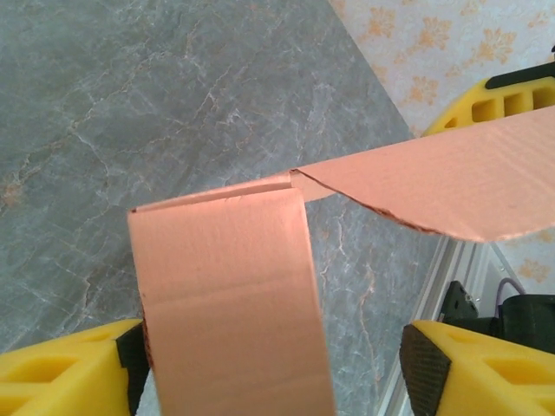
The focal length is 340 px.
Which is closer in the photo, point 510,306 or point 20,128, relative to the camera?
point 20,128

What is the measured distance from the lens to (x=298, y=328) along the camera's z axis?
83 millimetres

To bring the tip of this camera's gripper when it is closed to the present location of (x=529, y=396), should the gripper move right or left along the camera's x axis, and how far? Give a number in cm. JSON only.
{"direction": "right", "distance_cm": 4.2}

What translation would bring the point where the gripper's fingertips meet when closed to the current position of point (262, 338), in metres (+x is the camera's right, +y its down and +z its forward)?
(-0.004, -0.003, -0.011)

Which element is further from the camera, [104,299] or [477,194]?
[104,299]

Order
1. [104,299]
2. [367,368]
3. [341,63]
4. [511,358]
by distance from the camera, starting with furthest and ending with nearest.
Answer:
[341,63] > [367,368] > [104,299] > [511,358]

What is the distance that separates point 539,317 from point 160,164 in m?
0.424

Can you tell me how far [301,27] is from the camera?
0.498m

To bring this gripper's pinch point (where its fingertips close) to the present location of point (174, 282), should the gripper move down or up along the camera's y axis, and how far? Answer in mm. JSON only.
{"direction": "up", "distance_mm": 18}

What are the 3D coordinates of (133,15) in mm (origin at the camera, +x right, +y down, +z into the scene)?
(-132, -183, 319)

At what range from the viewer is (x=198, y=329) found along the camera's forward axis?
0.268 feet

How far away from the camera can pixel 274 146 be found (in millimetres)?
382

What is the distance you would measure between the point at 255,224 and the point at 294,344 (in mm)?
32

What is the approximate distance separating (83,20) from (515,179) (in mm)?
337

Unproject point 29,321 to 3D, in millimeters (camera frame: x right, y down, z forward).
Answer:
(-147, 68, 203)

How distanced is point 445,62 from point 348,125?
0.222 m

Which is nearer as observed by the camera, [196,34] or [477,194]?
[477,194]

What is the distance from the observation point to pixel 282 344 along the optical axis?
3.29 inches

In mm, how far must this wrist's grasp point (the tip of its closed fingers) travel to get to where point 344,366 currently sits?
288

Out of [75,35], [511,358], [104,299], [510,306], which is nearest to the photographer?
[511,358]

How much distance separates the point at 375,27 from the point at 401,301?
1.521 ft

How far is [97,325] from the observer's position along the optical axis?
0.735 feet

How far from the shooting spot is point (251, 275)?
8.0 cm

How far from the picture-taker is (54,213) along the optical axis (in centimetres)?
22.9

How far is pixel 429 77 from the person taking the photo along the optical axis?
580 millimetres

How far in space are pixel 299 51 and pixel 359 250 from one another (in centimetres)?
28.5

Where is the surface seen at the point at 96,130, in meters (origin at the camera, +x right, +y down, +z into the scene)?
(-0.138, -0.061, 0.264)
